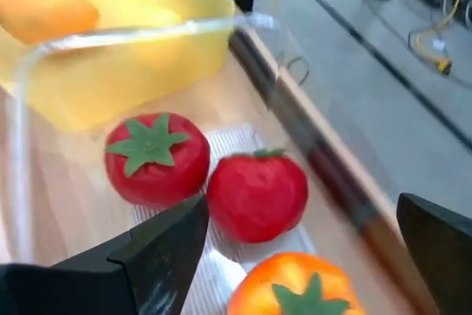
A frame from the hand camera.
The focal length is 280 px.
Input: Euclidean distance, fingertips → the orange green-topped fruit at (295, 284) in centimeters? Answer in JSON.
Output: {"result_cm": 6}
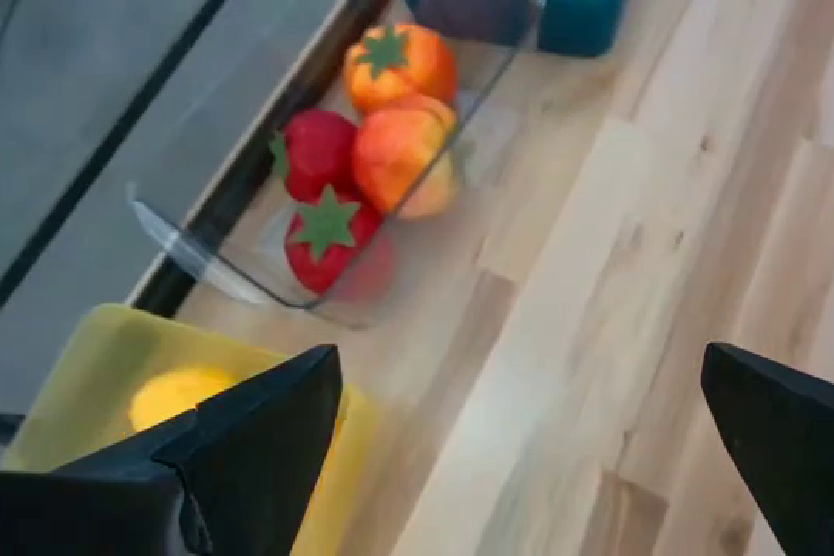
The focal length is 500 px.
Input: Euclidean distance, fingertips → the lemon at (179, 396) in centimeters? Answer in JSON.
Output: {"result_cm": 27}
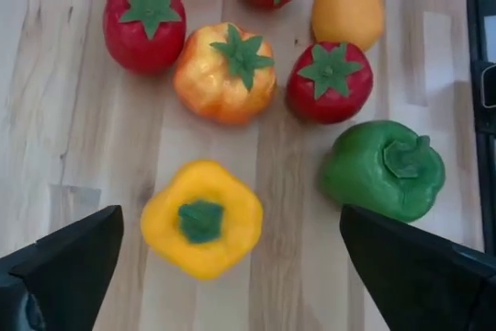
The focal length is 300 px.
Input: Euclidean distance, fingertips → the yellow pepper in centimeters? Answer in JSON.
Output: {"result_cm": 7}
